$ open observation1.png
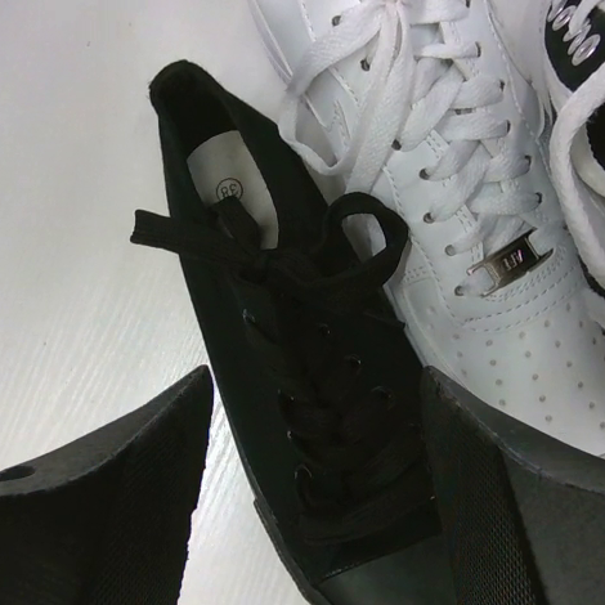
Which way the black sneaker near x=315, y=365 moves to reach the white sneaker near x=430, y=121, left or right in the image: right.
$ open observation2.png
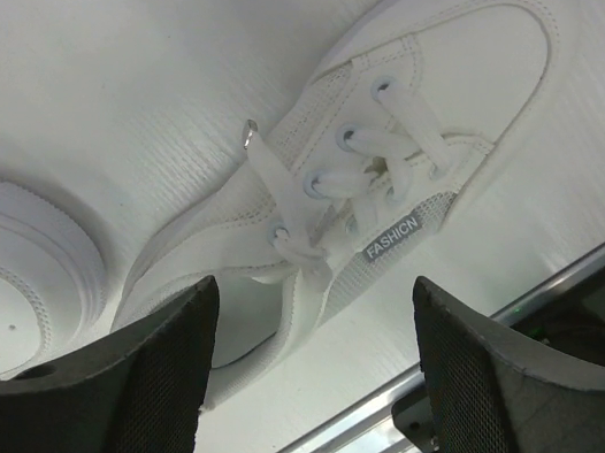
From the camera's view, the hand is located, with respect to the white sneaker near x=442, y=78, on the left.
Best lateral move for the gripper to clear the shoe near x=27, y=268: right.
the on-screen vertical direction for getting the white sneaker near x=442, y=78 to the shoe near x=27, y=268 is down
